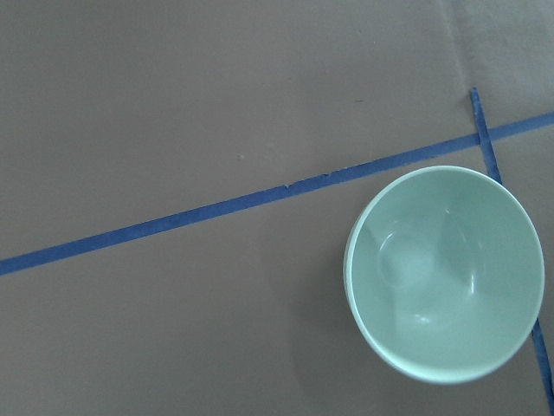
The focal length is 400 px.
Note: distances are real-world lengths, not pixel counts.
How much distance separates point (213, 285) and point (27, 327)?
126 millimetres

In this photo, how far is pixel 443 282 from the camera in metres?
0.299

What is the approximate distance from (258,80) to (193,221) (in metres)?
0.115

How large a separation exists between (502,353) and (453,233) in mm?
86

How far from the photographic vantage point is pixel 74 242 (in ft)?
0.906

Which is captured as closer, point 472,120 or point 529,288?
point 529,288

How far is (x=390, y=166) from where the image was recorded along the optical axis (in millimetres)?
311

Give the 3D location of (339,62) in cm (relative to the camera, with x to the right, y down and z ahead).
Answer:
(4.8, -11.3, 30.9)

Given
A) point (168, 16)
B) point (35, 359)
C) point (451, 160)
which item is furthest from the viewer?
point (451, 160)

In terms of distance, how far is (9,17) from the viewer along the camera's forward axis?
27.6 centimetres

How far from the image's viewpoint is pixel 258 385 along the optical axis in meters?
0.290

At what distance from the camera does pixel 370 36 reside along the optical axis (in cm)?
31.3

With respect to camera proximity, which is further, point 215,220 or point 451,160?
point 451,160

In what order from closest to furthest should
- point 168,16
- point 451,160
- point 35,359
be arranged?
point 35,359 < point 168,16 < point 451,160

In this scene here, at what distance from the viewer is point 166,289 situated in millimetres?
284

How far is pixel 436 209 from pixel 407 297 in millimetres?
68

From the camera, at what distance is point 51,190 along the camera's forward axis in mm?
276

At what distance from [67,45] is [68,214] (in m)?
0.118

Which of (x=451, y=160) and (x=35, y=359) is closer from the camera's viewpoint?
(x=35, y=359)

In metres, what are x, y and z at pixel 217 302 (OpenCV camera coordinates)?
(-0.043, 0.066, 0.288)

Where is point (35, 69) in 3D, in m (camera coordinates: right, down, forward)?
(-0.168, -0.097, 0.277)

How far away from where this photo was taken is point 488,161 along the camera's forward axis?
0.323 meters

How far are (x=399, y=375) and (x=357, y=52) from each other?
0.250m
